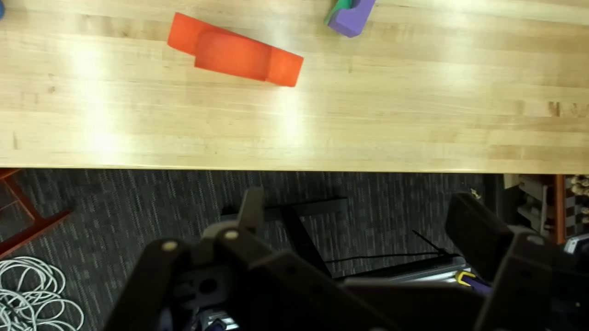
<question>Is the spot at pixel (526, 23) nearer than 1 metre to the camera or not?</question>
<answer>yes</answer>
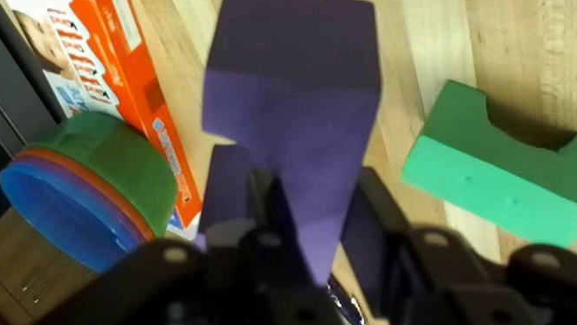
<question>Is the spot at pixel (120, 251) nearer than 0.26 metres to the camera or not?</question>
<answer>no</answer>
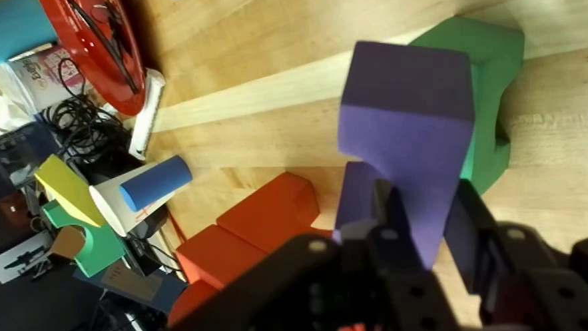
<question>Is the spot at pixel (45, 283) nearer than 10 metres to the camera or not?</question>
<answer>yes</answer>
